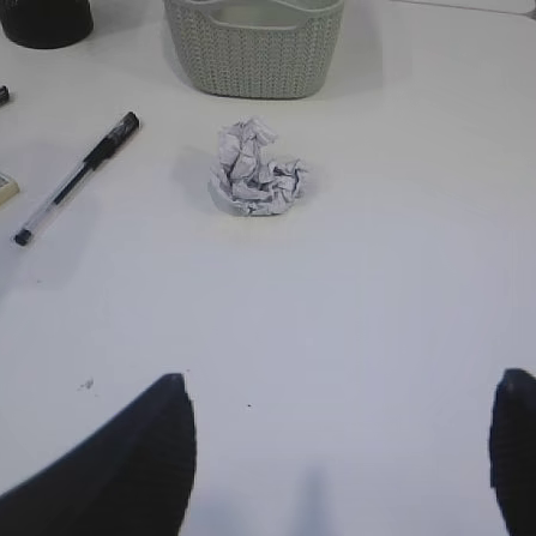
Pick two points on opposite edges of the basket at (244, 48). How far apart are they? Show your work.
Real size ≈ 13.2 cm
Edges: (176, 49), (333, 49)
Size in the image = 333 - 176 = 157 px
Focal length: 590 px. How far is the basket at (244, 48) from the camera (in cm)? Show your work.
Distance from the camera = focal length * real size / size in the image = 590 * 13.2 / 157 = 49.6 cm
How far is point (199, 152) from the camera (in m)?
0.48
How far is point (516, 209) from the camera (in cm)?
47.9
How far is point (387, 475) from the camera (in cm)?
33.2
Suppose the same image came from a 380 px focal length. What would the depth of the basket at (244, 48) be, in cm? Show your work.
Distance from the camera = focal length * real size / size in the image = 380 * 13.2 / 157 = 31.9 cm
